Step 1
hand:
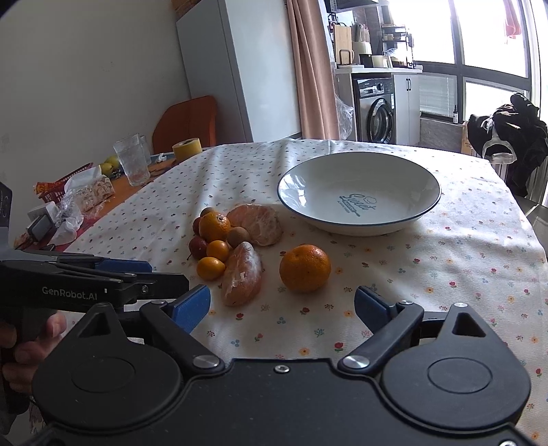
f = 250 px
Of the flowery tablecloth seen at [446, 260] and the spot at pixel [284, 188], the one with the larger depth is the spot at pixel [284, 188].
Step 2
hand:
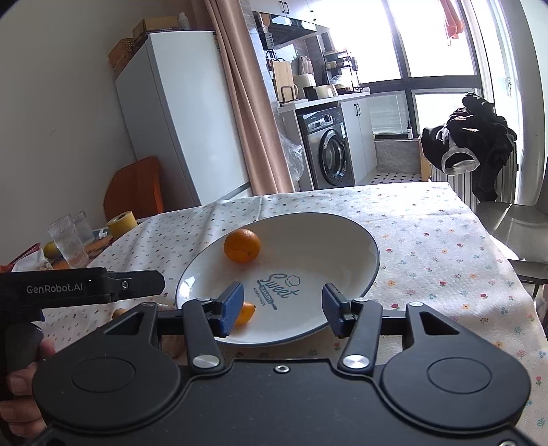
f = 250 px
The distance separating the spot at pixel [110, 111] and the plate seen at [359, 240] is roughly 154 centimetres.
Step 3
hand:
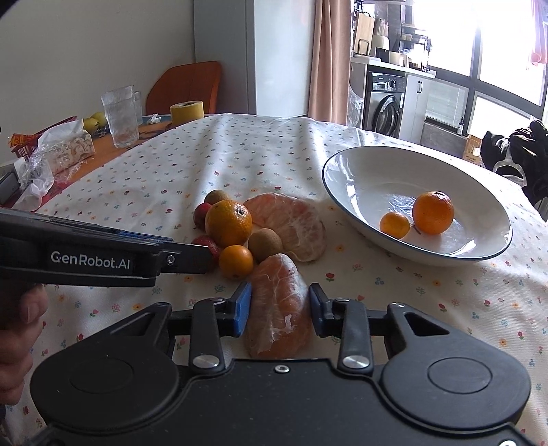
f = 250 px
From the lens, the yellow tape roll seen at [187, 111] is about 51 centimetres away.
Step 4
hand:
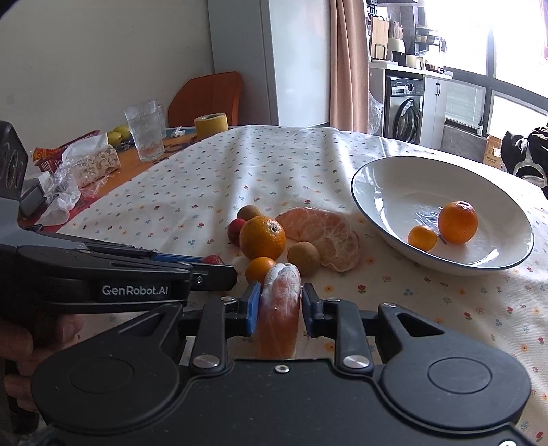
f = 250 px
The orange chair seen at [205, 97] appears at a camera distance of 111 centimetres.
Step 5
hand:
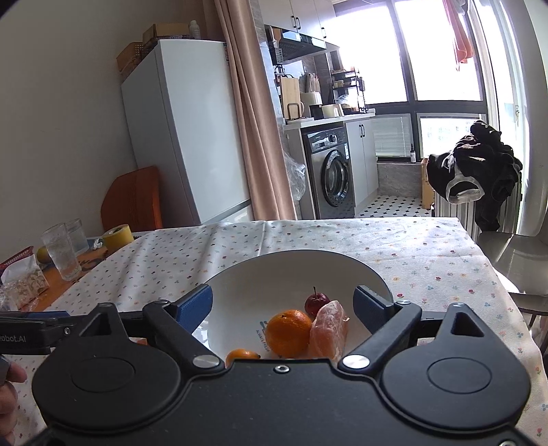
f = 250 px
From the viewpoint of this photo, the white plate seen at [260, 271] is 31 centimetres away.
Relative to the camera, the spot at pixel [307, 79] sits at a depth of 234 centimetres.
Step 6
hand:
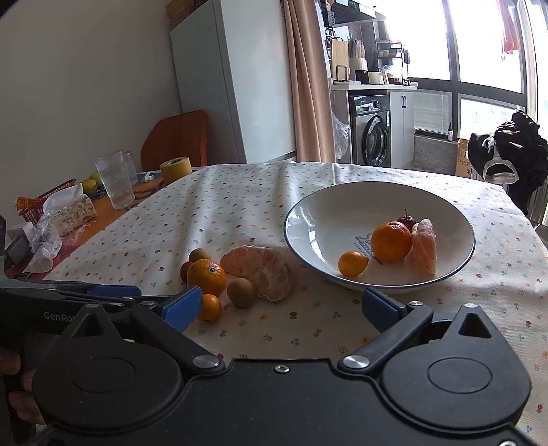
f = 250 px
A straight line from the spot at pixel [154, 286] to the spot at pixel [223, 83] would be 100 centimetres long.
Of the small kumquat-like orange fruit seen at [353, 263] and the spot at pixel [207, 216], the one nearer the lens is the small kumquat-like orange fruit seen at [353, 263].
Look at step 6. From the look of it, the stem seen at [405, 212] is 30 centimetres from the camera.
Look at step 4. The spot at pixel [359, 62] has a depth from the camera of 105 centimetres.
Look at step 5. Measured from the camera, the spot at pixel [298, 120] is 158 centimetres away.
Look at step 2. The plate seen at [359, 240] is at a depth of 26 centimetres.
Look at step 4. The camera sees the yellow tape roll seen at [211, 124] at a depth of 54 centimetres.
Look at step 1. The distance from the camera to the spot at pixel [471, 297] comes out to 17 centimetres.
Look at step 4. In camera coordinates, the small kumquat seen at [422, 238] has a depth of 20 centimetres.
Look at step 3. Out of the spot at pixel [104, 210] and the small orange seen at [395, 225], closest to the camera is the small orange seen at [395, 225].
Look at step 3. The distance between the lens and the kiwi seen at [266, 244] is 19 centimetres.
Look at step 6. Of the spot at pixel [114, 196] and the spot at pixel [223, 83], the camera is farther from the spot at pixel [223, 83].
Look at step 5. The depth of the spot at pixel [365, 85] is 241 centimetres.
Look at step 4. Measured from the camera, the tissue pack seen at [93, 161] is 42 centimetres away.
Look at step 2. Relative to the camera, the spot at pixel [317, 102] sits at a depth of 165 centimetres.
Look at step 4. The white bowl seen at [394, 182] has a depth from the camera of 29 centimetres.
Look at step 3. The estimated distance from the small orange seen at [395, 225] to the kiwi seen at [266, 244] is 11 centimetres.
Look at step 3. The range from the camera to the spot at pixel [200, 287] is 17 centimetres.
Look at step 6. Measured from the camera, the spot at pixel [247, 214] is 38 centimetres away.
